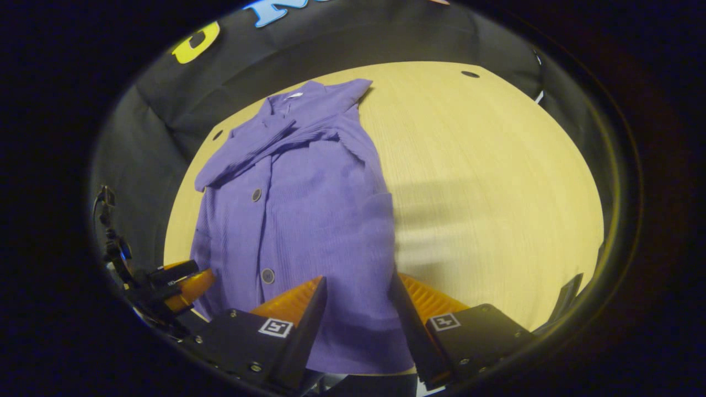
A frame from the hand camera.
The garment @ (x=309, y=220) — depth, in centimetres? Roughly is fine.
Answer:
20 cm
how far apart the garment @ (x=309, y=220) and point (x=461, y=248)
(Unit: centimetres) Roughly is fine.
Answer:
17 cm
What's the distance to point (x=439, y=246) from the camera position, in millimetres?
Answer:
155 mm
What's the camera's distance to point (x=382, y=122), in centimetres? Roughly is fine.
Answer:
25 cm
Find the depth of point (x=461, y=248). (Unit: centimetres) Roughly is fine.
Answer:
15 cm
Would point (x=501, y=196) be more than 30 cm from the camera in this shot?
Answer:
nope
